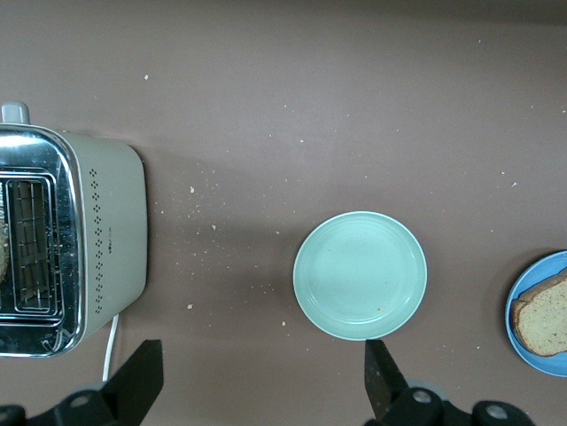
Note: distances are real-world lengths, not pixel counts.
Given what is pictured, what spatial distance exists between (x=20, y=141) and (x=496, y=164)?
59.6cm

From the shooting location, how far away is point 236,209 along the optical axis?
52.1 centimetres

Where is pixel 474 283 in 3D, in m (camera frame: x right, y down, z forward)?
(0.291, 0.103, 0.528)

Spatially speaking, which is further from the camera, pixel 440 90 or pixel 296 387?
pixel 296 387

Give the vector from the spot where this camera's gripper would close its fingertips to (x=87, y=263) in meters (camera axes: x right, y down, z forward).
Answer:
(-0.202, -0.013, 0.200)

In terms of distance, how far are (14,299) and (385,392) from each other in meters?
0.401

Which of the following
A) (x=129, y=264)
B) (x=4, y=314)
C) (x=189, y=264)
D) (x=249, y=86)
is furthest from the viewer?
(x=189, y=264)

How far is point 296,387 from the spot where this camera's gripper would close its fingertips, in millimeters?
449

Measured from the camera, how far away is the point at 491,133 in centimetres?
49.7

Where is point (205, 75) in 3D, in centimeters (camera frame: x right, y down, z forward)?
(-11.8, -20.5, 49.7)

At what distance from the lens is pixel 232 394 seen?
1.842 ft

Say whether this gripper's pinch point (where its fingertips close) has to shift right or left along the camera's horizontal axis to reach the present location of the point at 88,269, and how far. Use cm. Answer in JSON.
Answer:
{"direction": "left", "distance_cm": 20.3}

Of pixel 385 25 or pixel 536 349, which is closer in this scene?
pixel 385 25

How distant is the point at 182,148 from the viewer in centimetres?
51.1

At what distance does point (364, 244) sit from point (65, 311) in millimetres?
389

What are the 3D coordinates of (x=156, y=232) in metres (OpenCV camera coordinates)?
(-0.200, 0.023, 0.528)

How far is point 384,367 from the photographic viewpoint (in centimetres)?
12.3

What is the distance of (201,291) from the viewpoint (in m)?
0.540

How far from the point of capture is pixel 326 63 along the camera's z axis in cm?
49.0

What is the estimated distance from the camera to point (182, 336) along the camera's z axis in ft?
1.806

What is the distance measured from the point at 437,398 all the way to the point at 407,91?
1.553 ft

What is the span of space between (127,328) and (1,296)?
22.1cm

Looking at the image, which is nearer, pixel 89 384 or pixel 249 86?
pixel 249 86

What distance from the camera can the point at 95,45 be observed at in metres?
0.495

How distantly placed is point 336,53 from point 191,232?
1.111 ft

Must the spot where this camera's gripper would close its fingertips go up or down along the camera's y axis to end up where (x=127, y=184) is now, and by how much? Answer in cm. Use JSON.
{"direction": "up", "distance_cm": 10.5}

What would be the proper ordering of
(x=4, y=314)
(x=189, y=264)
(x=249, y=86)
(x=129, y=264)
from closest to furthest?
(x=4, y=314)
(x=129, y=264)
(x=249, y=86)
(x=189, y=264)
